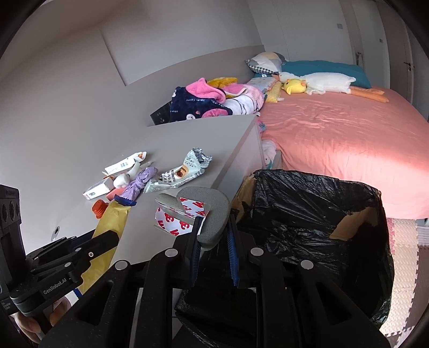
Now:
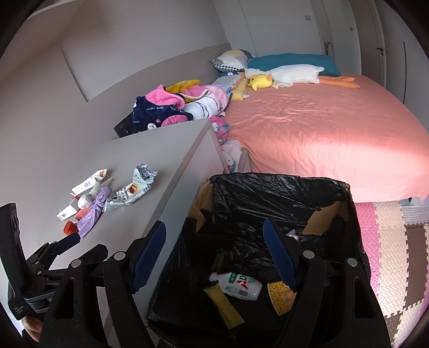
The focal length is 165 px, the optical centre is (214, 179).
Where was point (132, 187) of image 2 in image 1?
[180, 171]
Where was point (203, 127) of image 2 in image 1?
[250, 121]
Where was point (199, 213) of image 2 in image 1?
[240, 205]
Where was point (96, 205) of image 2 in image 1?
[135, 185]
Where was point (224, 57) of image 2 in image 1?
[258, 58]
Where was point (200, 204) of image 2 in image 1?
[242, 196]
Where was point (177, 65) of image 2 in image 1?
[214, 61]
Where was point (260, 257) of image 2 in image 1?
[289, 256]
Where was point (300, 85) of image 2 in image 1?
[332, 94]
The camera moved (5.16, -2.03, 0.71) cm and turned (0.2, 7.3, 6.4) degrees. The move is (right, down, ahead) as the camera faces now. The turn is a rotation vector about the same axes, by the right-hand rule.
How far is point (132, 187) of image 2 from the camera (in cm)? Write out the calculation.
In image 1: (180, 171)
Lens distortion: too large to triangulate
Depth by eye ≈ 27.6 cm
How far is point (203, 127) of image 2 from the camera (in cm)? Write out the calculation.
In image 1: (250, 121)
Lens distortion: too large to triangulate
Depth by eye ≈ 38.6 cm
